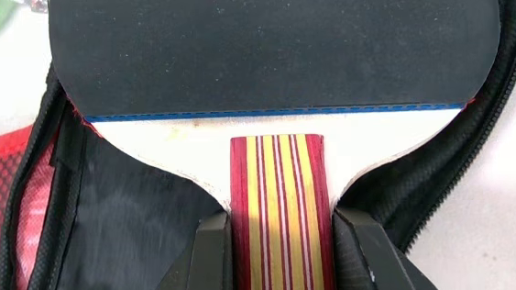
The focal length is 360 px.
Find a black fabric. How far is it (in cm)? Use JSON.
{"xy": [159, 39], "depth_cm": 11.7}
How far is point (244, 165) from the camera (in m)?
0.10
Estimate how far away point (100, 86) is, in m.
0.11
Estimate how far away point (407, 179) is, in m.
0.11
